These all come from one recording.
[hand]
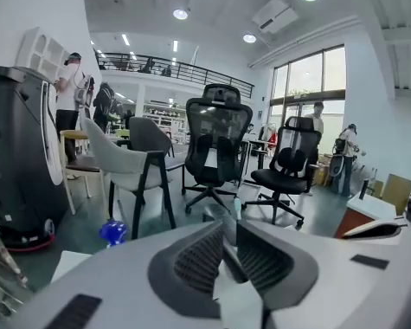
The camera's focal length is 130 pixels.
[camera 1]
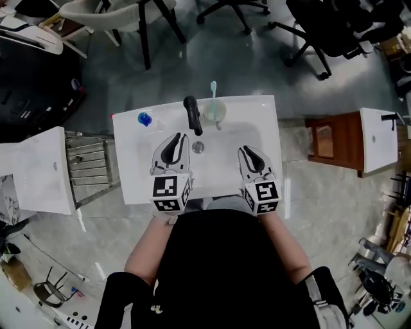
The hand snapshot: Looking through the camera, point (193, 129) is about 1.06 metres away.
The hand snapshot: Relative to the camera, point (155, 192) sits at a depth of 1.52 metres.
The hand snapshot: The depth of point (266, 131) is 4.56 metres.
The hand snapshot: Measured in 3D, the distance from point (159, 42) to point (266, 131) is 5.79 metres.
